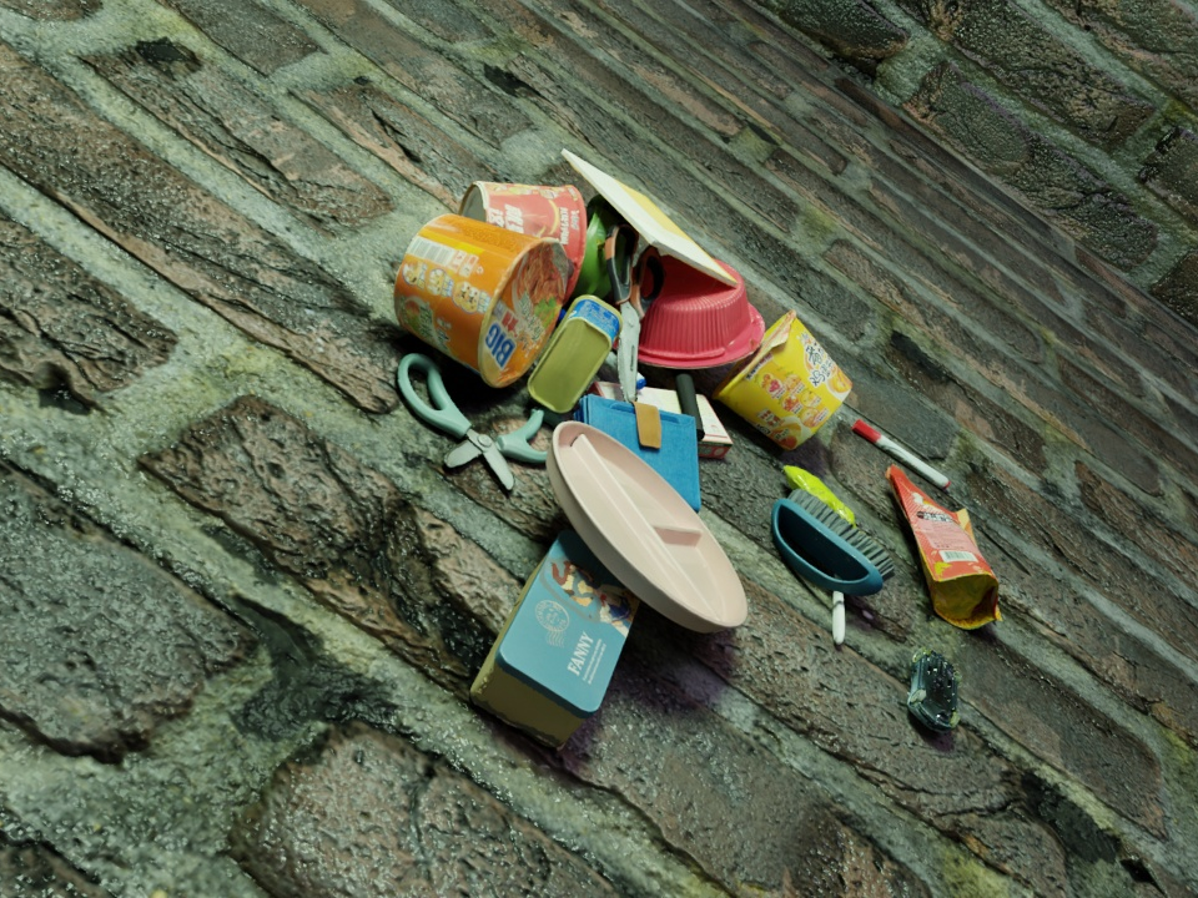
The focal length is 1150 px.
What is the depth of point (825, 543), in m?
1.138
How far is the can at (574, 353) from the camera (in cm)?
112.5
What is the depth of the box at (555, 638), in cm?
87.7
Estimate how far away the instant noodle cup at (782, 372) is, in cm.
131.3
